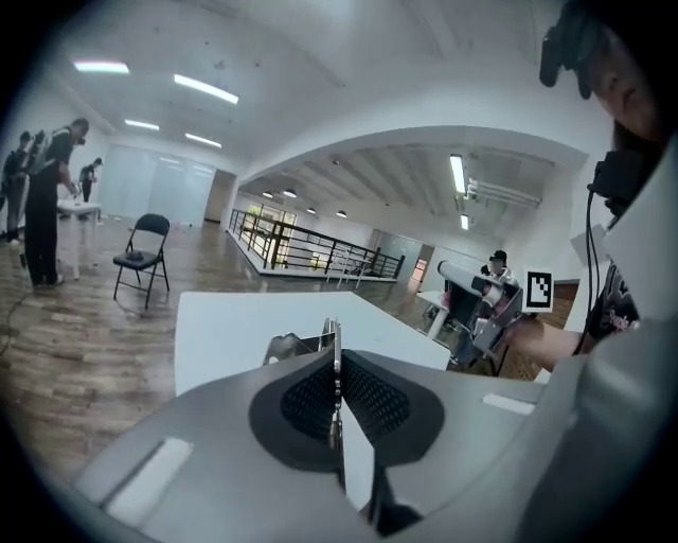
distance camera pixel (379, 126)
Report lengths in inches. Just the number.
47.2
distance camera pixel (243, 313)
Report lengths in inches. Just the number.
17.1
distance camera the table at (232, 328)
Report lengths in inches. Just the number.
14.2
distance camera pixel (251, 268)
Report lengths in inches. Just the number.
106.5
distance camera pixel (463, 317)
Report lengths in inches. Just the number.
9.1
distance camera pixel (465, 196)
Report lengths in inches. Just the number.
99.4
